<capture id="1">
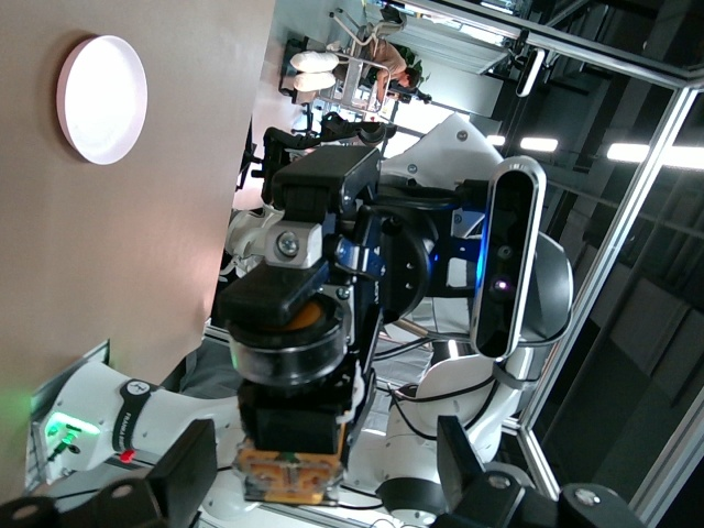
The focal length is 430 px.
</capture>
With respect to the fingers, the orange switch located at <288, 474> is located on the left.
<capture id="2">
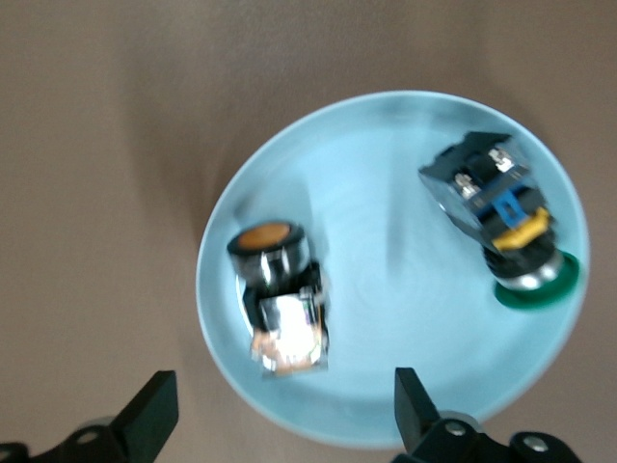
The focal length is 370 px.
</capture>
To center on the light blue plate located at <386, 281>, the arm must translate right.
